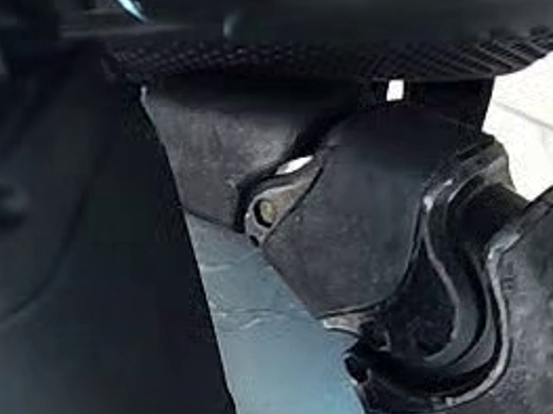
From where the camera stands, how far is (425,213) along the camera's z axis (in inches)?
2.49

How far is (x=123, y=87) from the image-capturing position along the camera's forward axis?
64 millimetres

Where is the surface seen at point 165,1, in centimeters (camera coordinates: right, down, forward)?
(-1.0, -1.8, 5.5)

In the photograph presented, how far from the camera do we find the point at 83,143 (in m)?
0.06

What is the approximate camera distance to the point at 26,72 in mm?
55

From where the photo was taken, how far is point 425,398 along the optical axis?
66mm

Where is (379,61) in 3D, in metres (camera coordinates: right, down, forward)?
(0.011, -0.015, 0.068)

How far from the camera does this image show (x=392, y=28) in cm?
6.1

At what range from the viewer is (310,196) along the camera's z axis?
2.76 inches

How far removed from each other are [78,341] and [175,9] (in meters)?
0.03

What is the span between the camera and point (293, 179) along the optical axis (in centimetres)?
7.1

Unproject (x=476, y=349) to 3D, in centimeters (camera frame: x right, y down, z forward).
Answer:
(2.1, 1.5, 6.4)

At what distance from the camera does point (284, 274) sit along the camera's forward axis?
7.3 centimetres

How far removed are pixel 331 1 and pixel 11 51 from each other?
28 millimetres
